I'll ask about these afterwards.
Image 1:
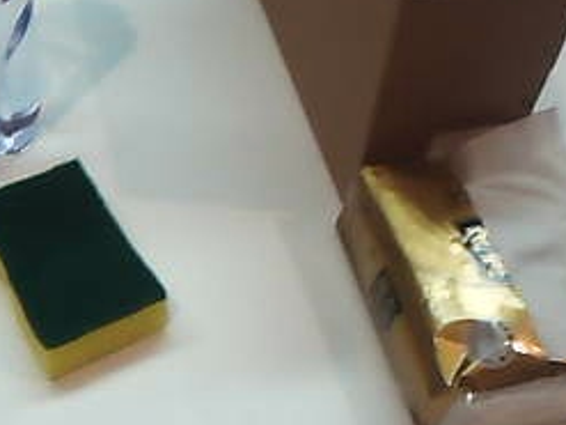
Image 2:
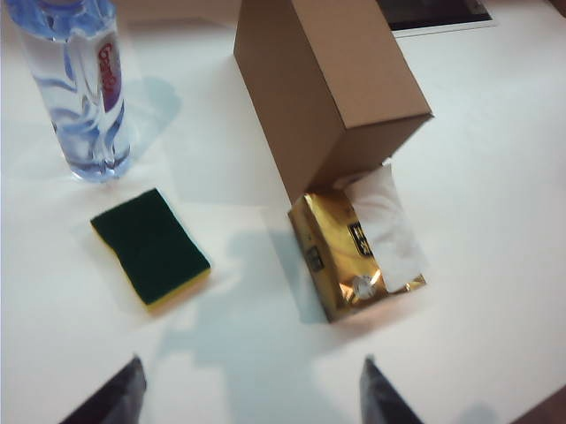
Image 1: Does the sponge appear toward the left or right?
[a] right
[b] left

b

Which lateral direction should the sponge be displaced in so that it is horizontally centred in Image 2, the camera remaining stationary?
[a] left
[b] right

b

